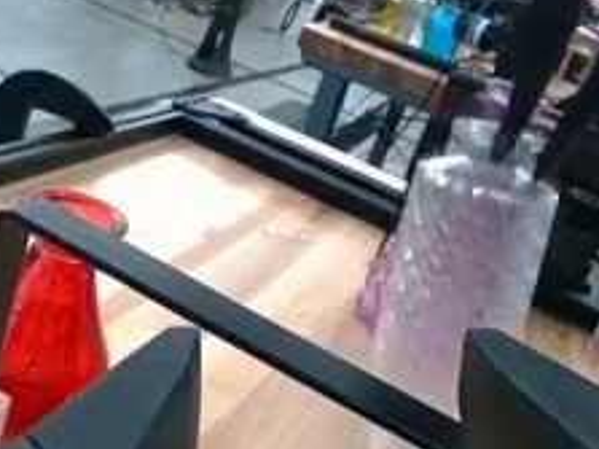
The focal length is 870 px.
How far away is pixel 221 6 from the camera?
3850mm

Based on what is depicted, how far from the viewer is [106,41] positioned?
3.821 m

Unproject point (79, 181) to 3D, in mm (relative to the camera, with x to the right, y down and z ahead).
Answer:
(-164, -32, 640)

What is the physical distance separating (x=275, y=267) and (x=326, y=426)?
22.8cm

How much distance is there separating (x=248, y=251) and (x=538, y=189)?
330mm

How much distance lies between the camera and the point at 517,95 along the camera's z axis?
12.53 inches

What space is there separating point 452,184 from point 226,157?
0.509 m

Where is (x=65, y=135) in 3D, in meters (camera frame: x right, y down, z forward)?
(-0.186, -0.071, 0.685)

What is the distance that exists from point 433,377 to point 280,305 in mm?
239

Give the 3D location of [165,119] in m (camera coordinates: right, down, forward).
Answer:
(-0.126, -0.098, 0.806)

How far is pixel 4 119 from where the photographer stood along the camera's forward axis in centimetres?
69.5

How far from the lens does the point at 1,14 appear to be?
3695mm

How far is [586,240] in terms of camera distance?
73.5cm

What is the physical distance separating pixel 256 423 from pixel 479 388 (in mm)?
302

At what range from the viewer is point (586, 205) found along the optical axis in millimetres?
727

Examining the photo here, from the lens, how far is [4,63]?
10.330 feet

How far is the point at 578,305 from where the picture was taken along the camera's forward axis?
0.753 metres
